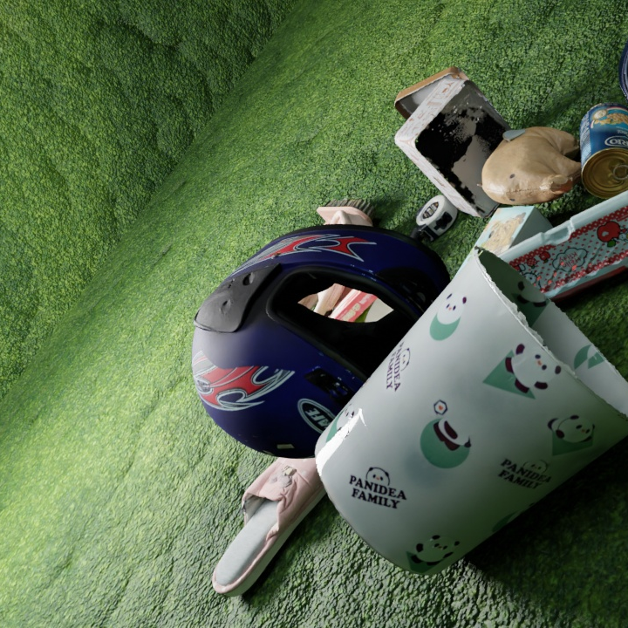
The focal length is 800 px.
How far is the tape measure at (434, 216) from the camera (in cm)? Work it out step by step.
Edge pixels: (448, 200), (411, 236)
True span ≈ 8.3 cm
Apparent span = √((448 - 411)² + (236 - 200)²) = 52 px
Depth = focal length · true span / apparent span = 800 · 8.3 / 52 = 127.7 cm
